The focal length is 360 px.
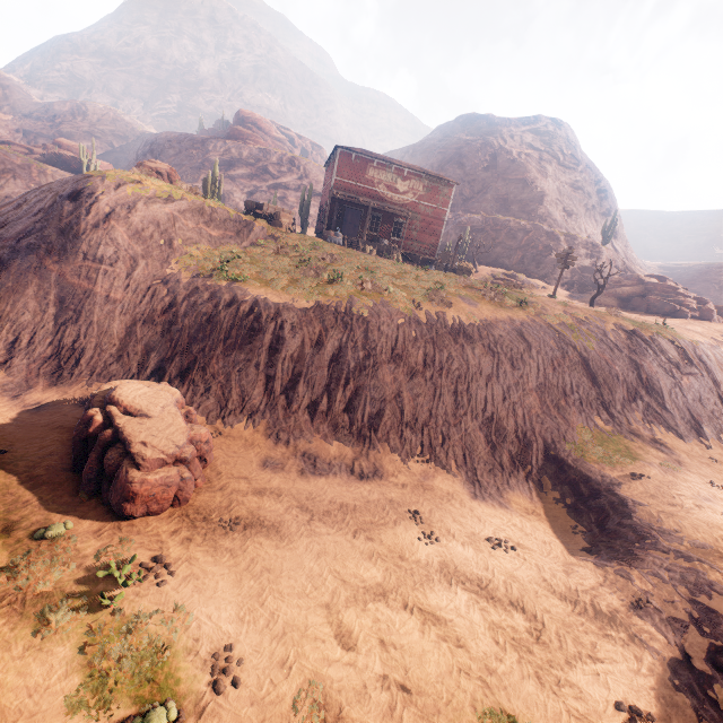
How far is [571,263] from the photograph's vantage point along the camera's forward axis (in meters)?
23.7

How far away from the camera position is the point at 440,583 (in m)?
8.70

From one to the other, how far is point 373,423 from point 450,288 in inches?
392

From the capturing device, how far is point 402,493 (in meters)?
11.9

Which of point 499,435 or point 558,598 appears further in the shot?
point 499,435

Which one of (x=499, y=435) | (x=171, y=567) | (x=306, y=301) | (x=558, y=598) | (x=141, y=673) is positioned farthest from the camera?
(x=306, y=301)

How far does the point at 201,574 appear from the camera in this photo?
7.62 metres

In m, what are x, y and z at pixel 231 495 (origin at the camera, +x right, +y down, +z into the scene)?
(-3.62, 3.71, 10.03)

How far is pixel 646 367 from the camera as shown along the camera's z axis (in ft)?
59.7

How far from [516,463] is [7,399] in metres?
18.2

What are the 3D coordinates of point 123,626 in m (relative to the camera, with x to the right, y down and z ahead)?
(-4.08, 4.55, 6.20)

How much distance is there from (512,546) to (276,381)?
972 cm

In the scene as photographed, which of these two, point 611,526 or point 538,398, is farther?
point 538,398

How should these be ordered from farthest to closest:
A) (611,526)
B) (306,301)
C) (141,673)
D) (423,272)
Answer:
(423,272)
(306,301)
(611,526)
(141,673)

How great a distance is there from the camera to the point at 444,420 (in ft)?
47.9

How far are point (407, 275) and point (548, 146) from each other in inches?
2391

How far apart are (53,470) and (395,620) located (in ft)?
30.7

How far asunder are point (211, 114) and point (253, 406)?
91442mm

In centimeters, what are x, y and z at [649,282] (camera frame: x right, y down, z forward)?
(2587, -707, 3253)

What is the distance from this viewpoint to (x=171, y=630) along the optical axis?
642cm

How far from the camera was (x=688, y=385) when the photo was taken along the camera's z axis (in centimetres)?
1828

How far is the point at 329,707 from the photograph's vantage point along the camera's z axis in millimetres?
5855

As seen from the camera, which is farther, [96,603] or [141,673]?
[96,603]
